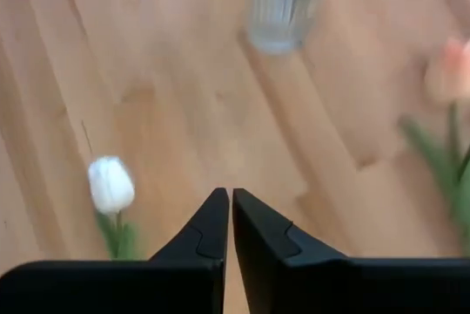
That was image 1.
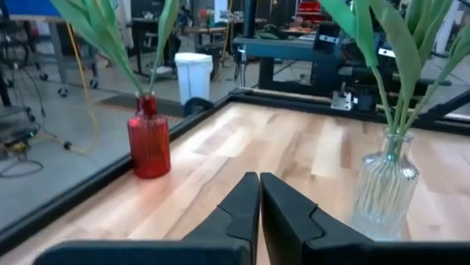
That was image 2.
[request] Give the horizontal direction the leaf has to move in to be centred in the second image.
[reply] Left
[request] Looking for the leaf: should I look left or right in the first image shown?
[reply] Right
